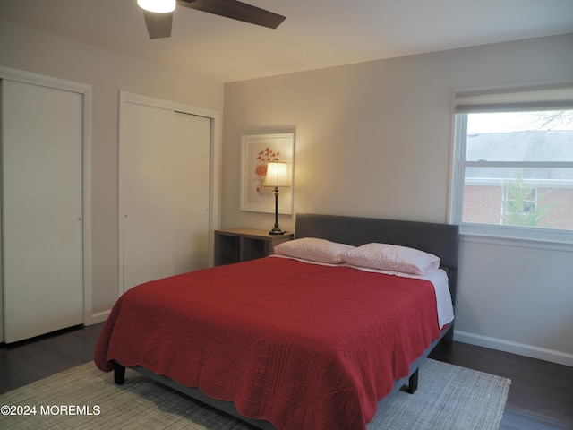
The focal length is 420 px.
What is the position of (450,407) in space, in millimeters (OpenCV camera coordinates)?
(957, 1119, 2441)

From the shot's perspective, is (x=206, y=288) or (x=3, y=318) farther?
(x=3, y=318)

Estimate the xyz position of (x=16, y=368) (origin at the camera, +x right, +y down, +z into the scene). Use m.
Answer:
(-1.81, 1.03, 2.81)

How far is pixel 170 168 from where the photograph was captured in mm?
4289

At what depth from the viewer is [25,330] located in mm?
3256

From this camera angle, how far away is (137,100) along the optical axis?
12.8 feet

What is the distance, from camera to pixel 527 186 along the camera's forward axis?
3.23 meters

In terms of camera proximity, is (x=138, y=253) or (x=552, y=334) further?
(x=138, y=253)

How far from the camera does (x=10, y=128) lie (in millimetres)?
3086

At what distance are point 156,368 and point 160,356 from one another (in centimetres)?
8

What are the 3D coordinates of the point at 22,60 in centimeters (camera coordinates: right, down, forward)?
(-196, -115, 312)

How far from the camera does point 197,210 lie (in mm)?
4668

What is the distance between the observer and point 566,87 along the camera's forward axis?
298 centimetres

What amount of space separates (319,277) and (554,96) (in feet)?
7.13

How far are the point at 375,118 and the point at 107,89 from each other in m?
2.39

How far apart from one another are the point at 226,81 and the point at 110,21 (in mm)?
1857

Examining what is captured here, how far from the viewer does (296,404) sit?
1.80 m

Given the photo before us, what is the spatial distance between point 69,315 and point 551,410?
11.7 feet

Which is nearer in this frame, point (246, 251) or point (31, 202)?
point (31, 202)

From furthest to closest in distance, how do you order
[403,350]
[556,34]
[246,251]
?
[246,251] → [556,34] → [403,350]

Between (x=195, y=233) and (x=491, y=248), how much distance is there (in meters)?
2.97

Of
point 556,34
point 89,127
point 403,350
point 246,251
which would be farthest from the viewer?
point 246,251

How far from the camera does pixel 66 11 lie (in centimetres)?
282
